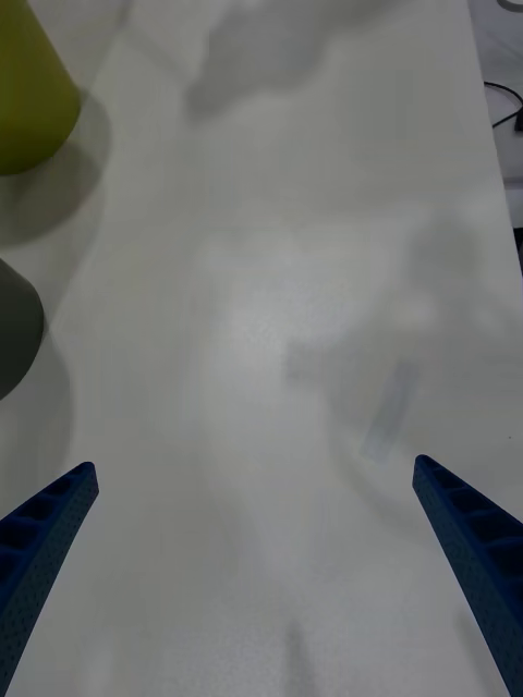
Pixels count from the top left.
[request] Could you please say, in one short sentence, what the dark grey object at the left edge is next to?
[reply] The dark grey object is next to the yellow-green object.
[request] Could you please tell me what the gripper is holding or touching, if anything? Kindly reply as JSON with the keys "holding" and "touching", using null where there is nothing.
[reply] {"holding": null, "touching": null}
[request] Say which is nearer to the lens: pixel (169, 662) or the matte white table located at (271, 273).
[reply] pixel (169, 662)
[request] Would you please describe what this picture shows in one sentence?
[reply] A pair of blue gripper fingers is open above a whitish tabletop, with a yellow-green object and a dark grey object partly visible at the left edge.
